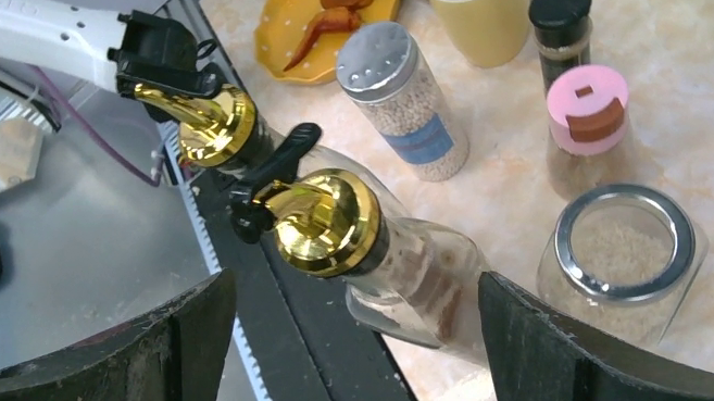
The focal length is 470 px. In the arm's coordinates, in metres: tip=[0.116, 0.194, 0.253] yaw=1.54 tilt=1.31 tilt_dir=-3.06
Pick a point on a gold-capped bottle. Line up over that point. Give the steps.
Gold-capped bottle: at (326, 225)
Where the gripper would land: (356, 282)
Offset right in the image ≈ -0.001 m
Offset up in the image ≈ 0.013 m
Image right, in the arm's axes = (cos(yaw), sin(yaw)) = (cos(1.54), sin(1.54)) = (0.031, 1.000)
Image up, in the arm's axes = (-sin(yaw), cos(yaw)) = (-1.000, 0.031)
Move = offset right * image right + offset up * image up = -0.001 * (0.031, 1.000) + 0.013 * (-1.000, 0.031) = (-0.013, -0.001) m
Target = tip + move = (0.116, 0.194) + (-0.013, -0.001) = (0.103, 0.193) m
Distance to move = sqrt((-0.013)^2 + (-0.001)^2) = 0.013 m
Lined up to begin with (within 0.02 m)? 0.013 < 0.02, so yes
